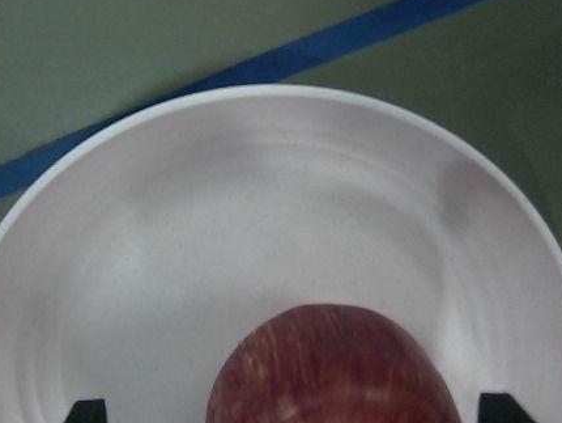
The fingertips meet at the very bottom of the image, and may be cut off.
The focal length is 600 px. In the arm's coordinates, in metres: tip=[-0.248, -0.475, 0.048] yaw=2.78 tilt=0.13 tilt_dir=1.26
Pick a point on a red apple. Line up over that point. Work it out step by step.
Red apple: pixel (331, 407)
Where the gripper would land: (286, 412)
Error right in the image: about 0.009 m
Error up in the image: about 0.010 m
Image right, in the arm's axes = (cos(yaw), sin(yaw)) = (cos(2.78), sin(2.78)) = (-0.935, 0.354)
Image up, in the arm's axes = (-sin(yaw), cos(yaw)) = (-0.354, -0.935)
Move = error right * image right + error up * image up = 0.009 * (-0.935, 0.354) + 0.010 * (-0.354, -0.935) = (-0.012, -0.006) m
Goal = tip + move = (-0.248, -0.475) + (-0.012, -0.006) = (-0.260, -0.481) m
Distance to move = sqrt((-0.012)^2 + (-0.006)^2) = 0.013 m
Lined up before the move (within 0.02 m)? 0.013 < 0.02, so yes
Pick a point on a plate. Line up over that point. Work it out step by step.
Plate: pixel (229, 206)
Where the gripper would land: (286, 412)
Error right in the image: about -0.016 m
Error up in the image: about 0.044 m
Image right, in the arm's axes = (cos(yaw), sin(yaw)) = (cos(2.78), sin(2.78)) = (-0.935, 0.354)
Image up, in the arm's axes = (-sin(yaw), cos(yaw)) = (-0.354, -0.935)
Move = error right * image right + error up * image up = -0.016 * (-0.935, 0.354) + 0.044 * (-0.354, -0.935) = (-0.001, -0.047) m
Goal = tip + move = (-0.248, -0.475) + (-0.001, -0.047) = (-0.249, -0.522) m
Distance to move = sqrt((-0.001)^2 + (-0.047)^2) = 0.047 m
Lined up before the move (within 0.02 m)? 0.047 >= 0.02, so no
